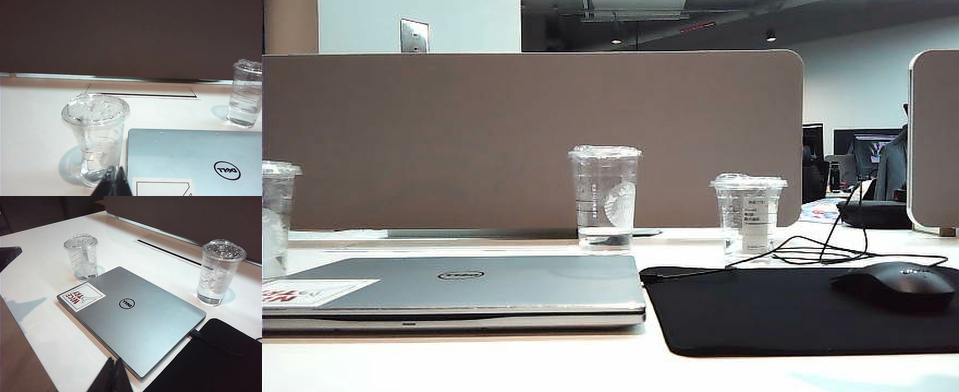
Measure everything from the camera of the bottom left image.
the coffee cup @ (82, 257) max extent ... 0.133 m
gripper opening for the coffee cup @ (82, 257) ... 0.080 m
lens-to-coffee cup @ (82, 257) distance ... 0.530 m
